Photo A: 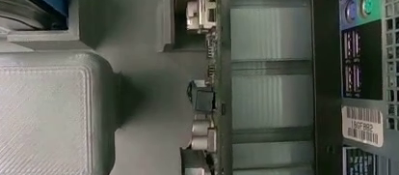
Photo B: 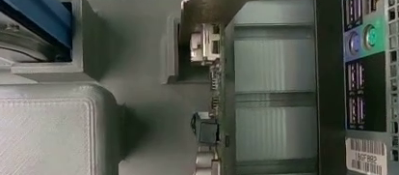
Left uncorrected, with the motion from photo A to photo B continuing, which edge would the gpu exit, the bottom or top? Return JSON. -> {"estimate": "bottom"}
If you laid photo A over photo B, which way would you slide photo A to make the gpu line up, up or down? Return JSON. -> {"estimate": "down"}
